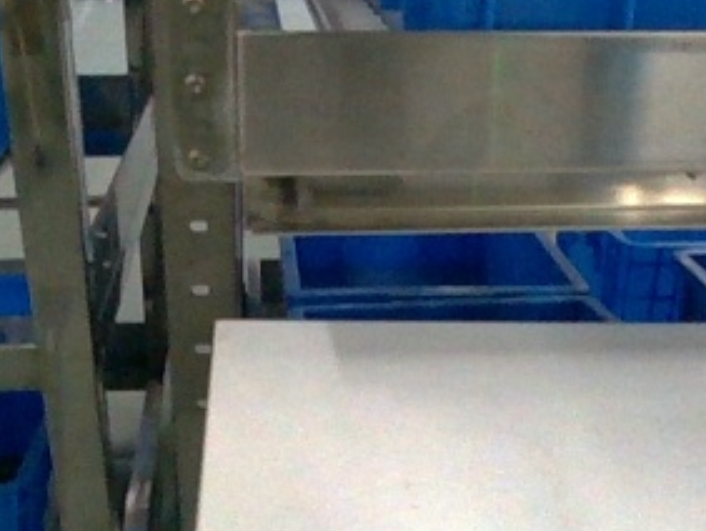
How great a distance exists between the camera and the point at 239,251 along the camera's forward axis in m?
0.69

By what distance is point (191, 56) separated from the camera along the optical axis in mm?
593

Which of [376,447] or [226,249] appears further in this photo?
[226,249]

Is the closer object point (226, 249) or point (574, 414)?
point (574, 414)

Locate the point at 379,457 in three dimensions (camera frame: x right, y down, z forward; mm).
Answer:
(12, 93, 493)

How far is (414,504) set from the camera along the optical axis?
466mm

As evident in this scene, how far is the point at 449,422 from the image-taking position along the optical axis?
520 millimetres

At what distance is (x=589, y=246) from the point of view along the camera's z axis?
1.33 m

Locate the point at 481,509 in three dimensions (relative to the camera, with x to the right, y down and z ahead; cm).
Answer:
(5.8, 11.1, 46.5)

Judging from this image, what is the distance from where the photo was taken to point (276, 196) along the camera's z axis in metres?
0.54

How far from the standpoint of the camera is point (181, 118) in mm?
615

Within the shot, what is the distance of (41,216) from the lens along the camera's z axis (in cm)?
61.4

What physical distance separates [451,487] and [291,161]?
17.1cm

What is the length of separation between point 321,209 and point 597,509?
20.0 cm

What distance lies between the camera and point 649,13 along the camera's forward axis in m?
0.49

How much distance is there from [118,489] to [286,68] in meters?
0.43

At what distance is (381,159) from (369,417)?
0.436 feet

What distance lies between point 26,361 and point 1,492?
296 mm

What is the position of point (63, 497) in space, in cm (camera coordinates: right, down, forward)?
(-21.6, 17.3, 74.2)

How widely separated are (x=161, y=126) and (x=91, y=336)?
15.4cm
